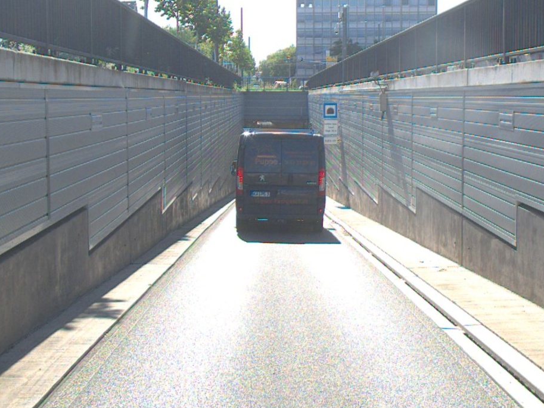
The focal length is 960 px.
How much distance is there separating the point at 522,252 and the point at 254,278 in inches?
149

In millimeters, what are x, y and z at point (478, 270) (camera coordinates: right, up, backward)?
(2817, -859, -13139)

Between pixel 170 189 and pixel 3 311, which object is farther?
pixel 170 189

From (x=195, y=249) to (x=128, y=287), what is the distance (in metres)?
5.93

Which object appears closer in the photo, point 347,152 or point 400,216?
point 400,216

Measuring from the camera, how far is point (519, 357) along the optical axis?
7.57 metres

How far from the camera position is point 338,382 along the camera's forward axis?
272 inches

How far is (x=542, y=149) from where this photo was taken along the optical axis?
9.98 meters

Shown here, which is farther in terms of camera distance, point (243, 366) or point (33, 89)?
point (33, 89)

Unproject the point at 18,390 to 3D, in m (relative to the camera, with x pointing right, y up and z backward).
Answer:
(-1.64, -1.15, -6.32)

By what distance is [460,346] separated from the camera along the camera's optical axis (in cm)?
828

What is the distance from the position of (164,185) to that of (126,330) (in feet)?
32.8

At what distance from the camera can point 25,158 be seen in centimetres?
796

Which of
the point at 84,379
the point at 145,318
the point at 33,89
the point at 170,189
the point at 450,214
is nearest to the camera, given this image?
the point at 84,379

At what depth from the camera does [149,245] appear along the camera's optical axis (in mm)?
15934

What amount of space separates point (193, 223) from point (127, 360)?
17403 mm

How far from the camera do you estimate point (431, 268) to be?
1409cm

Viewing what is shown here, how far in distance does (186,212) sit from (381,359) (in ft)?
53.3

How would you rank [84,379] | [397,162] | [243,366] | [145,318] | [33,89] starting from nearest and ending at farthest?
[84,379], [243,366], [33,89], [145,318], [397,162]

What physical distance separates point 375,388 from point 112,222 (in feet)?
21.0

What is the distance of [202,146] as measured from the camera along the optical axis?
29257 mm

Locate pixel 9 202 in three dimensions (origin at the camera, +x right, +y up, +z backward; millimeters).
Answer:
(-2012, 17, -7427)

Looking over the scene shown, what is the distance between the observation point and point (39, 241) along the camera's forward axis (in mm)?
8484
